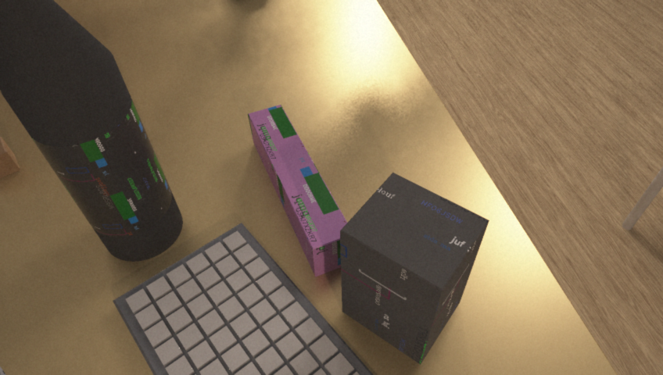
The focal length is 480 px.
| measured depth of point (233, 214) | 19.1 in |
| the box at pixel (299, 188) camera depth | 17.5 in |
| camera distance point (363, 180) minus point (424, 212) | 7.2 in |
| d(point (233, 214), point (73, 30)) | 8.9 in |
| point (517, 28) farther than point (295, 223) by | 69.0 in |
| closer one (point (608, 208), point (73, 30)) | Point (73, 30) |
